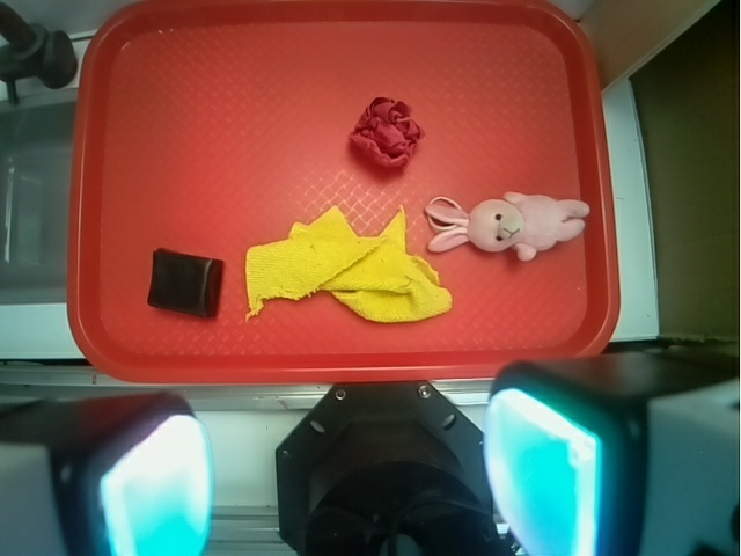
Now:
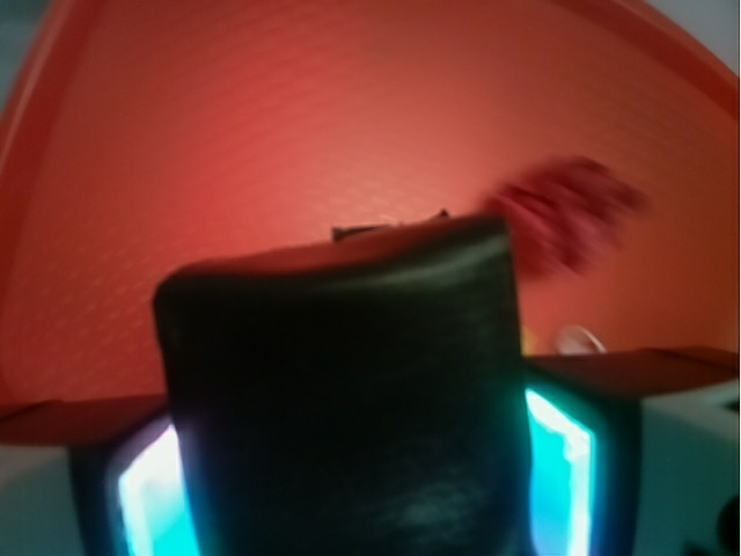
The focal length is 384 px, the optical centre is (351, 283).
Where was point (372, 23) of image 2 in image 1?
[258, 73]
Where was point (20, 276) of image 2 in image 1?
[107, 276]
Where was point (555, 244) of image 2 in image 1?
[380, 147]
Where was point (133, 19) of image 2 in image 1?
[128, 117]
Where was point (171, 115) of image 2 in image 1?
[166, 160]
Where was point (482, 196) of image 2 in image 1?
[351, 143]
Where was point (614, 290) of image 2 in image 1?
[453, 168]
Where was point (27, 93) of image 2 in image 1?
[83, 173]
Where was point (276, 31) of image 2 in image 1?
[207, 97]
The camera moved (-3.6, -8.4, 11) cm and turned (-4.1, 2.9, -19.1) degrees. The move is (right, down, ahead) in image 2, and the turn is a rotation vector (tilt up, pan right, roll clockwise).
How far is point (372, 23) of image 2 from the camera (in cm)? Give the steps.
In image 1: (258, 73)
Lens distortion: too large to triangulate
Estimated depth ≈ 16.7 cm
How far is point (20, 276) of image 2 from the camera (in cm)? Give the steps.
In image 1: (107, 276)
Lens distortion: too large to triangulate
Estimated depth ≈ 16.0 cm
